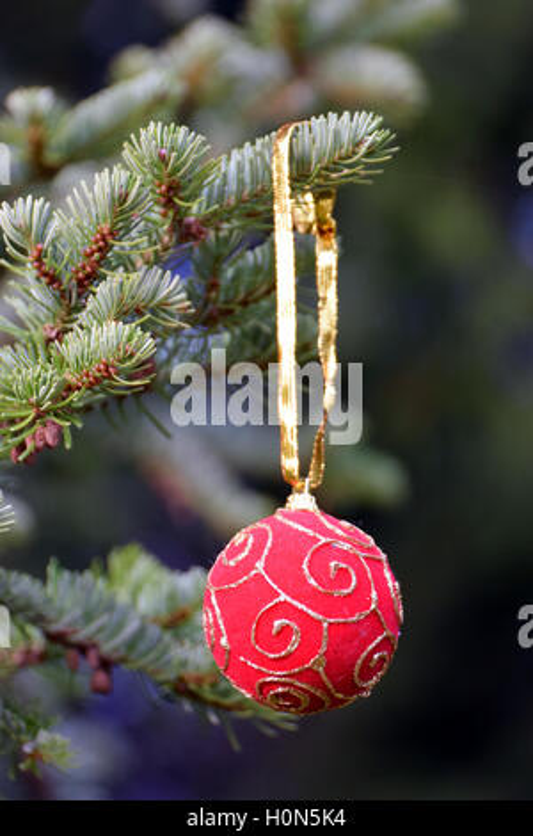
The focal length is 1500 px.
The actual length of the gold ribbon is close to 12 cm.
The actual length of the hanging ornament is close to 18 cm.
